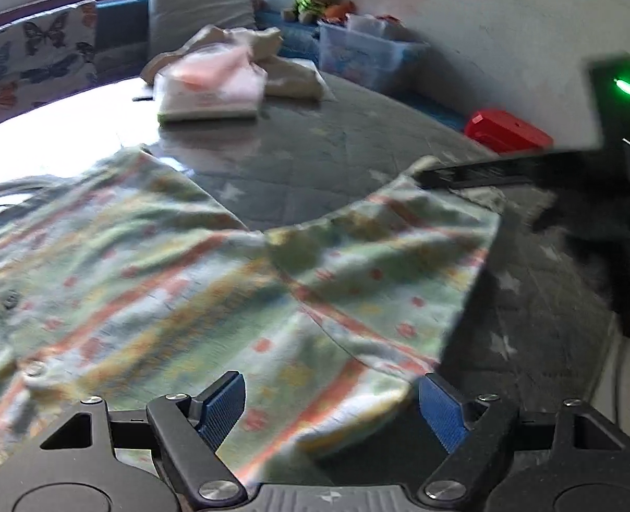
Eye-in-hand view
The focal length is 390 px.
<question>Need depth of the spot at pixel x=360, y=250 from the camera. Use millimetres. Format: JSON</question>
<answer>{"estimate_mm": 272}</answer>
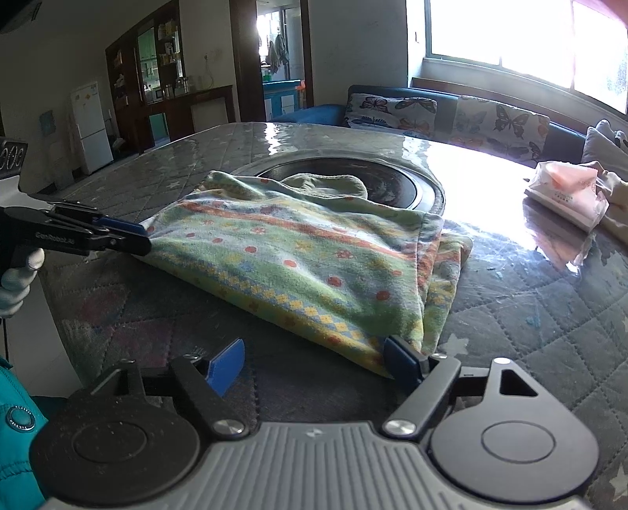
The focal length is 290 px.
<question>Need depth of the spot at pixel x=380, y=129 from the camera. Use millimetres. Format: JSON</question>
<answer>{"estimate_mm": 1610}</answer>
